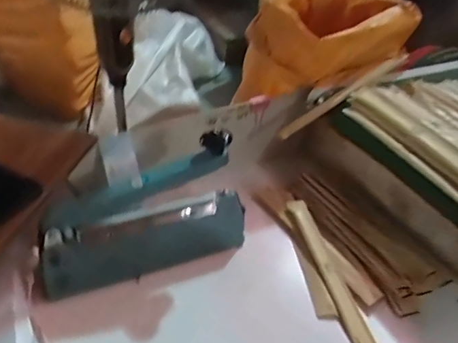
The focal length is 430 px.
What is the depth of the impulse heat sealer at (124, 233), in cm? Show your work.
Opposite edges: (38, 262), (240, 199)
True size ≈ 29.9 cm
Size in pixels = sqrt((240 - 38)^2 + (262 - 199)^2) = 212 px
Distance from the camera = focal length * true size / size in pixels = 430 * 29.9 / 212 = 60.6 cm
